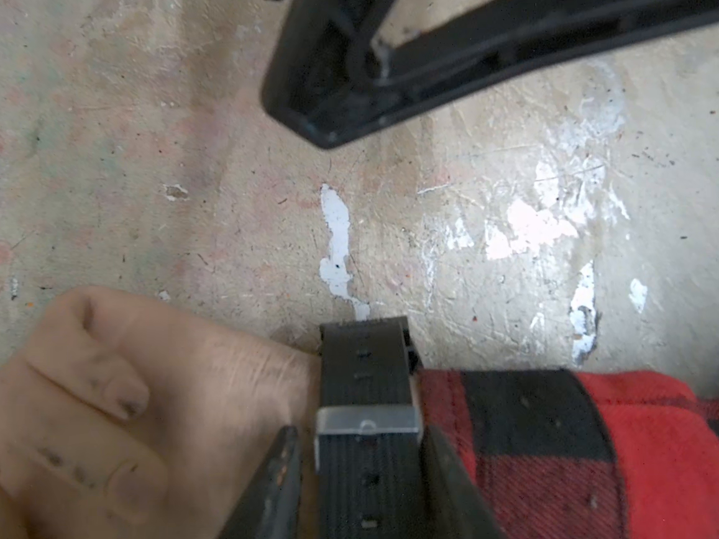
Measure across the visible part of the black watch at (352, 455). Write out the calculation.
Real size ≈ 2.2 cm
Opposite edges: (314, 455), (421, 455)
Size in pixels = 421 − 314 = 107 px
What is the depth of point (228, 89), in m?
0.17
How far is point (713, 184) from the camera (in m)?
0.17
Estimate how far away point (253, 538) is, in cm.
6.5
